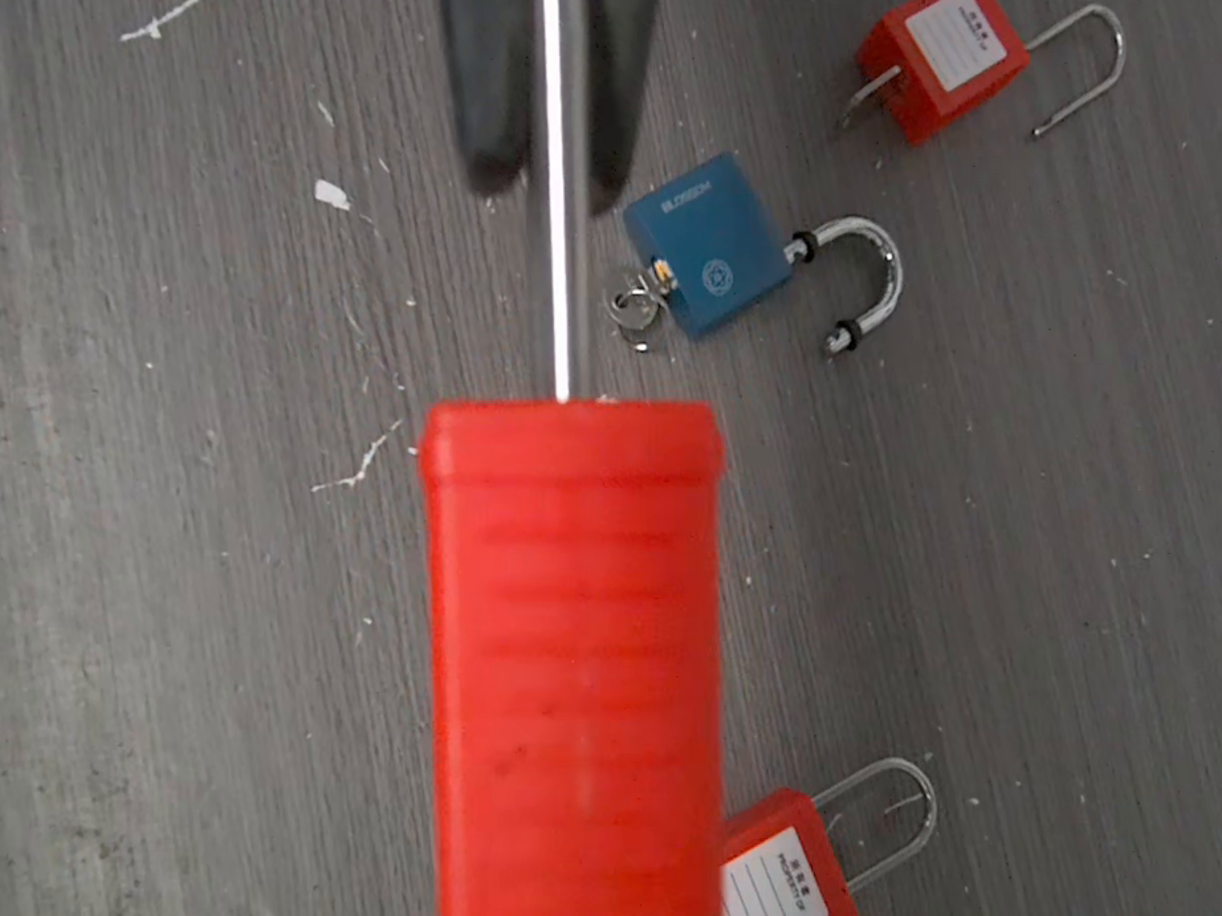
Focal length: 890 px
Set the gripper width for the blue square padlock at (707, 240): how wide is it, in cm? 4 cm
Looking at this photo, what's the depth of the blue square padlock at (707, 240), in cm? Looks like 28 cm.
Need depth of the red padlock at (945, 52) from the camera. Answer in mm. Depth: 305 mm.
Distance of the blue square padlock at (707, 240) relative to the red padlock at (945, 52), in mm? roughly 109 mm
